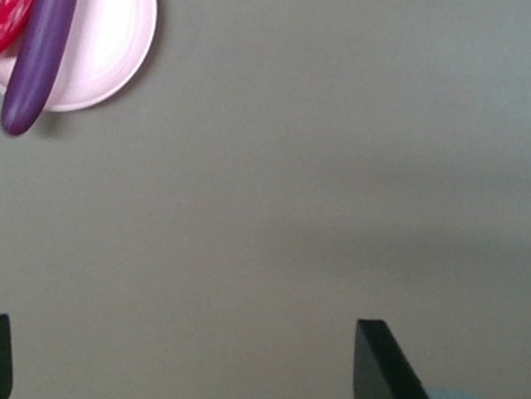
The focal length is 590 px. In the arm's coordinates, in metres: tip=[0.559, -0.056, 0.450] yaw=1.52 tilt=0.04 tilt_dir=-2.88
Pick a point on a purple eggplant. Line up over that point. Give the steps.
Purple eggplant: at (53, 11)
Going straight down, the gripper lands at: (217, 171)
Gap right in the picture ≈ -0.151 m
Gap up in the picture ≈ 0.161 m
Picture right, in the arm's axes = (cos(yaw), sin(yaw)) = (cos(1.52), sin(1.52)) = (0.051, 0.999)
Picture up, in the arm's axes = (-sin(yaw), cos(yaw)) = (-0.999, 0.051)
Move = gap right × picture right + gap up × picture up = -0.151 × (0.051, 0.999) + 0.161 × (-0.999, 0.051) = (-0.169, -0.143) m
New position = tip + move = (0.559, -0.056) + (-0.169, -0.143) = (0.390, -0.199) m
Length of the move = √((-0.169)² + (-0.143)²) = 0.221 m
Lined up already (within 0.02 m)? 0.221 ≥ 0.02, so no
